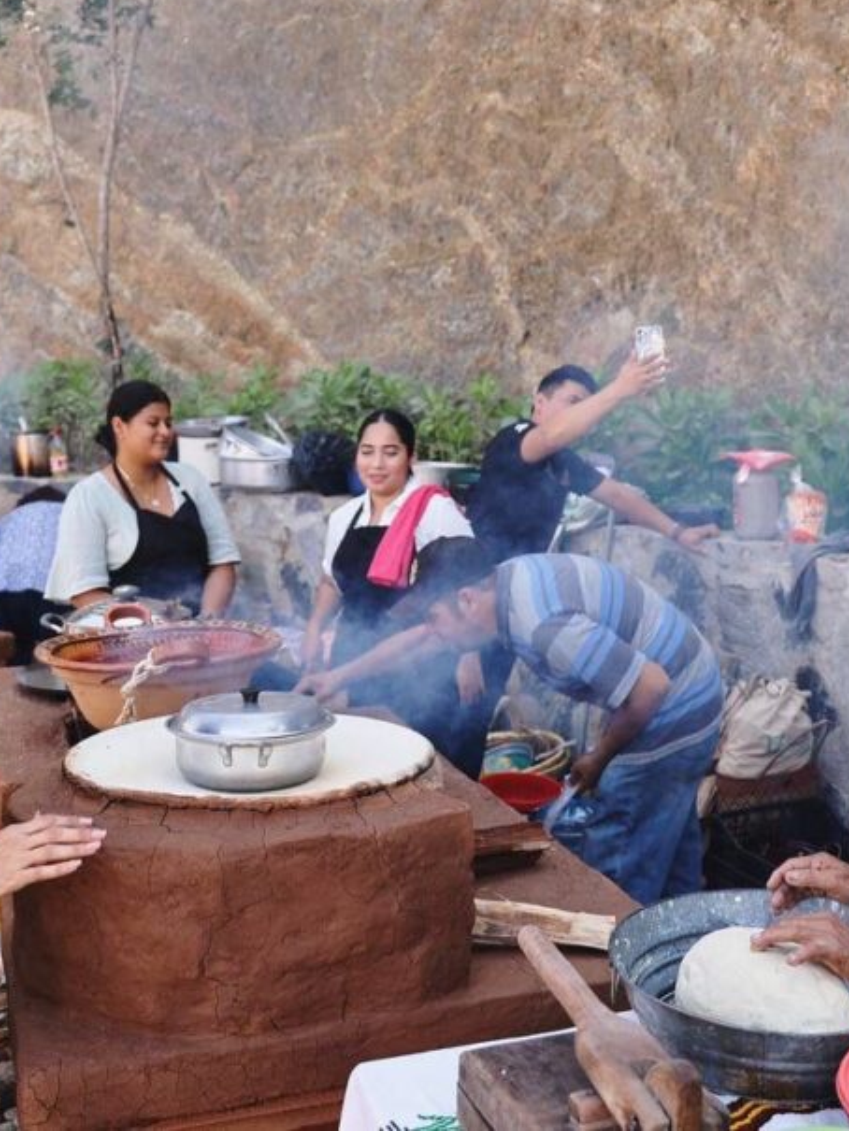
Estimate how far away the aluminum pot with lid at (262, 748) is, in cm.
220.3
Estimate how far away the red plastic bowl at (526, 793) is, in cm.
430.1
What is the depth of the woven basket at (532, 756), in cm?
522.1
